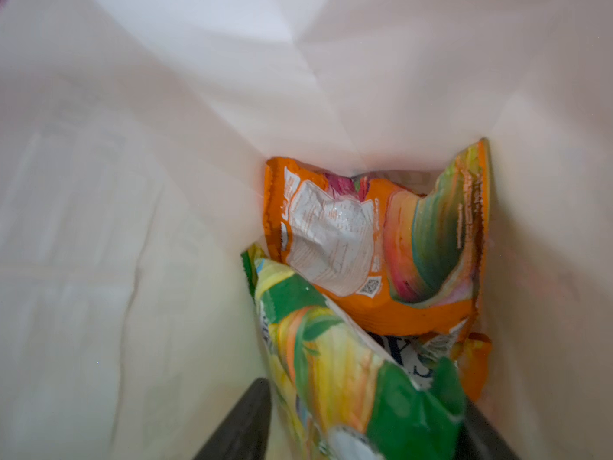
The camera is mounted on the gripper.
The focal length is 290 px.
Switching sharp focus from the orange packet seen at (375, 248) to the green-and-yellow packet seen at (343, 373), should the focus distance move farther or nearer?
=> nearer
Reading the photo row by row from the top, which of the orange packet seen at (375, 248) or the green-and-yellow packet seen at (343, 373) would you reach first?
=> the orange packet
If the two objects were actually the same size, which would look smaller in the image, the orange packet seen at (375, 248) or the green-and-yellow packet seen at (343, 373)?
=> the orange packet
